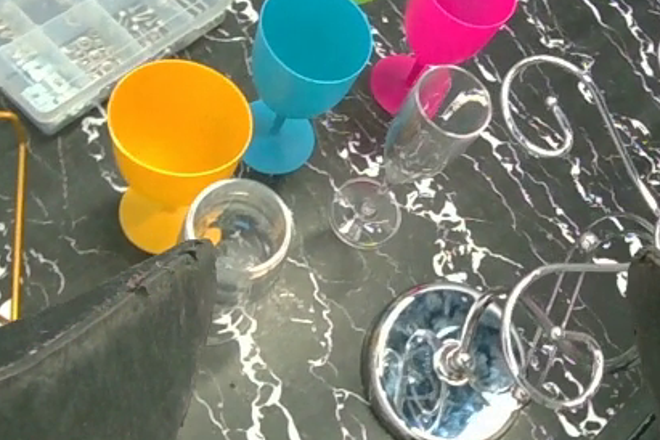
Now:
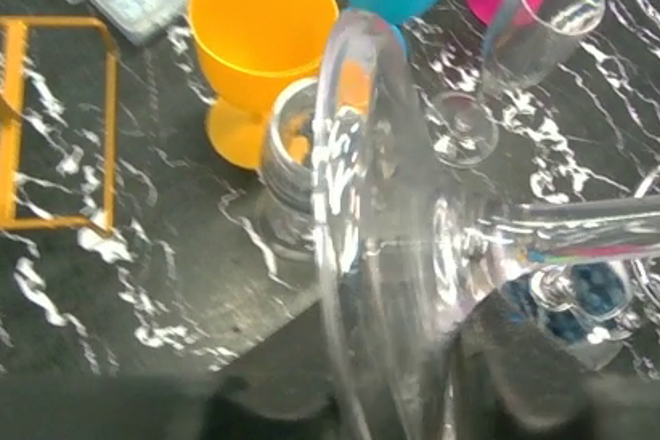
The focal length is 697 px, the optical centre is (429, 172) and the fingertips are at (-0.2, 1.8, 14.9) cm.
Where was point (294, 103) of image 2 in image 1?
[209, 200]
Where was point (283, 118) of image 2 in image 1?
[198, 213]
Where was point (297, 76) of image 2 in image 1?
[213, 176]
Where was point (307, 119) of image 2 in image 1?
[221, 214]
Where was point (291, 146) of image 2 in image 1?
[204, 236]
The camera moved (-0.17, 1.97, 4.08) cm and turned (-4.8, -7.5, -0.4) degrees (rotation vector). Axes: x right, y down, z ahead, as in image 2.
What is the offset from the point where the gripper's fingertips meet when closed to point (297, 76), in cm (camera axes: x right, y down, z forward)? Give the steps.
Match in image 1: (213, 176)
Lens distortion: small
Without the rotation = (213, 176) rotated by (4.8, 7.5, 0.4) degrees = (309, 117)
Shift in y = 117 − 76 = 41 px
Pixels from centre = 117 − 172 = -55 px
Depth = (focal length × move down − pixels from centre × move ahead) ÷ shift = (697 × 1.97 − (-55) × 4.08) ÷ 41 = (1373.09 − (-224.4)) ÷ 41 = 1597.49 ÷ 41 = 39.0 cm
Right of the camera = (x − centre x) × depth ÷ focal length = (297 − 429) × 39.0 ÷ 697 = -7.4 cm
Down from the camera = (y − centre y) × depth ÷ focal length = (76 − 172) × 39.0 ÷ 697 = -5.4 cm
Offset = (right, down, depth) − fingertips = (-7.4, -5.4, 39.0) − (-0.2, 1.8, 14.9) = (-7.2, -7.2, 24.1) cm
Would the fingertips close on that exact spot? no
